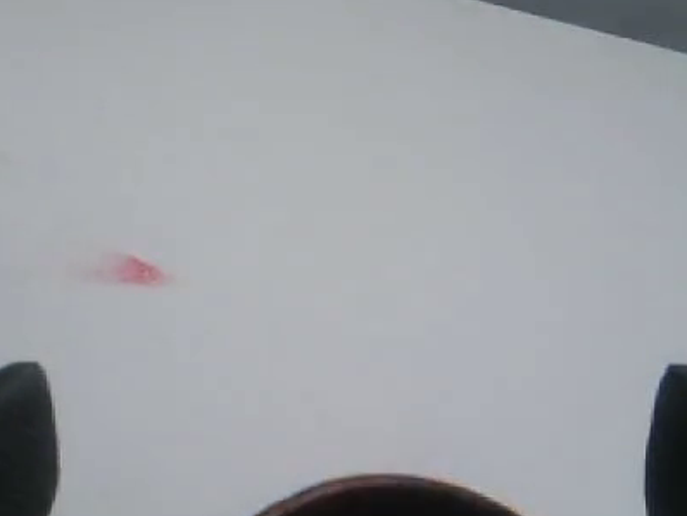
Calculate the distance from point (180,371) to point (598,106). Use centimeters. about 26.9 cm
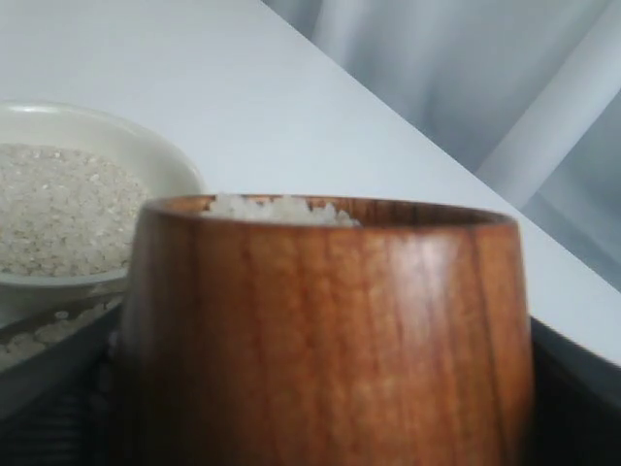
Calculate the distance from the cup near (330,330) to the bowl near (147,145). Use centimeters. about 22.5 cm
